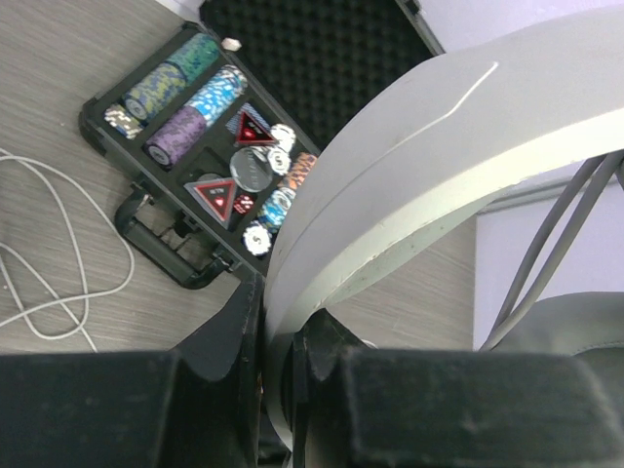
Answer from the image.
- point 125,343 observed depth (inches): 17.8
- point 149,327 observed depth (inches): 18.6
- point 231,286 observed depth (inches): 21.6
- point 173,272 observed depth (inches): 19.1
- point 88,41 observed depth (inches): 19.2
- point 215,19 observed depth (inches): 21.0
